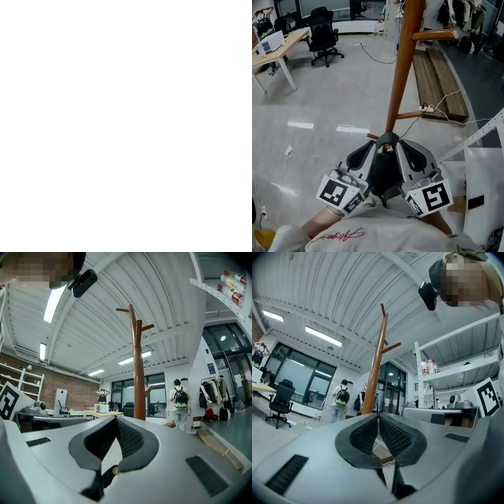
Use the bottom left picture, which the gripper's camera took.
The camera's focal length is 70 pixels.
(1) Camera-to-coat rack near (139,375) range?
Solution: Around 0.7 feet
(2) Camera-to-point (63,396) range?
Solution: Around 9.0 feet
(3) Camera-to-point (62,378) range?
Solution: Around 10.9 feet
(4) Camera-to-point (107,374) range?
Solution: Around 15.7 feet
